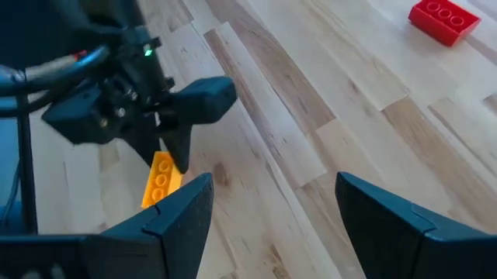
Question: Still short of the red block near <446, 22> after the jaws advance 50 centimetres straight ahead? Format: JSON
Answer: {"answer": false}

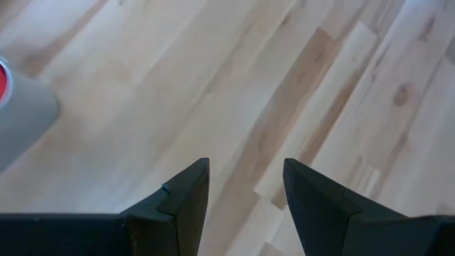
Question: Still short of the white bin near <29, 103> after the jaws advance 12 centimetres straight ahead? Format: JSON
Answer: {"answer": false}

